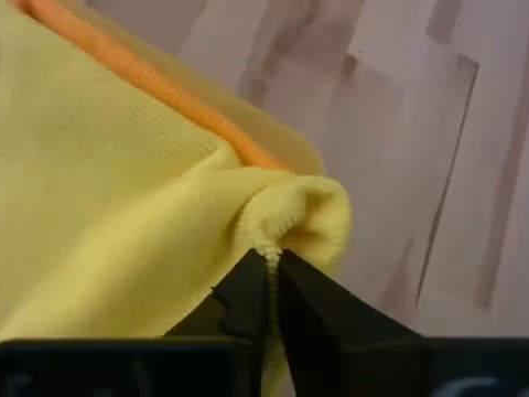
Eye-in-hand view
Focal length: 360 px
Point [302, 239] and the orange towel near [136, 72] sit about 87 millimetres from each other.
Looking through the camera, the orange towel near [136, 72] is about 130 millimetres away.
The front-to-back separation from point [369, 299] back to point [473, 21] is 66 millimetres.
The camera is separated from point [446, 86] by 238 millimetres.
